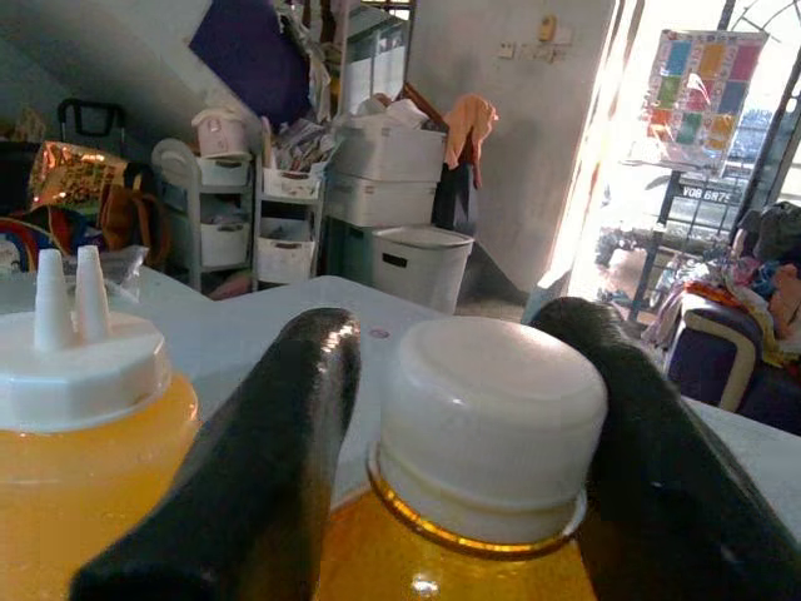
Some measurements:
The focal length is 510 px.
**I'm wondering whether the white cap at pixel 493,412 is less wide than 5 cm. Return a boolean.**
true

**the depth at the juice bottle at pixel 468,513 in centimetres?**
around 6.5 cm

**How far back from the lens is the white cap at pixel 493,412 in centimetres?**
around 6.3 cm

